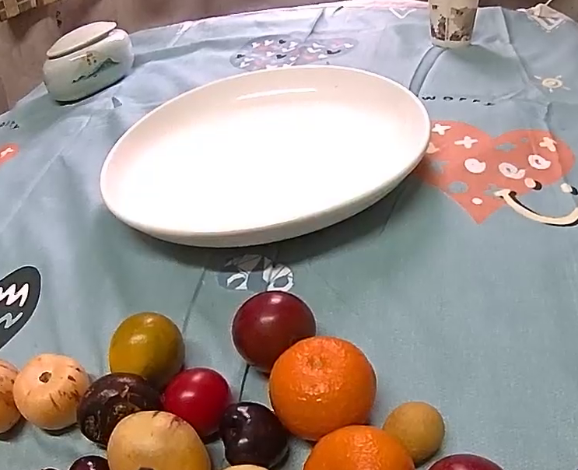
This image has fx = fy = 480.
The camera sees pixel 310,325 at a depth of 23 centimetres.
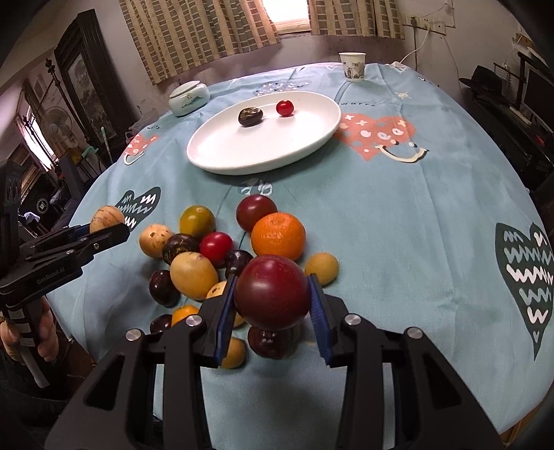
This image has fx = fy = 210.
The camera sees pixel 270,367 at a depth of 13 centimetres.
